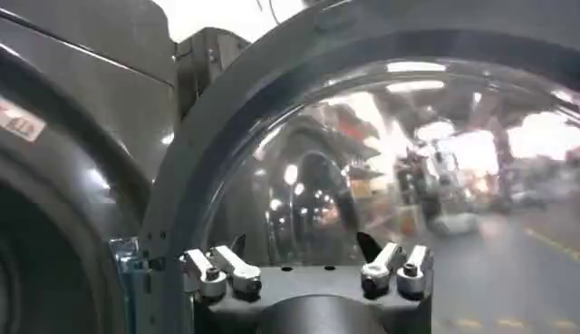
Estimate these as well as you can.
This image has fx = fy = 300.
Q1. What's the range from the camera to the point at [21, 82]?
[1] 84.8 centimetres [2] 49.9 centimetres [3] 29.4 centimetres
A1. [3] 29.4 centimetres

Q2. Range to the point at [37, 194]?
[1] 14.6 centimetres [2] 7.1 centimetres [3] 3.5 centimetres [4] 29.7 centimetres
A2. [4] 29.7 centimetres

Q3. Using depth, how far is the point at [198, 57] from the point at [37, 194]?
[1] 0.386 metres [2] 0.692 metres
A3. [1] 0.386 metres

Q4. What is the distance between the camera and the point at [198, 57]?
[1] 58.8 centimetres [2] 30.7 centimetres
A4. [1] 58.8 centimetres

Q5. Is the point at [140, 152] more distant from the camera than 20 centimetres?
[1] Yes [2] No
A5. [1] Yes

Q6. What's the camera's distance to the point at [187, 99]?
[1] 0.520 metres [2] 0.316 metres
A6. [1] 0.520 metres

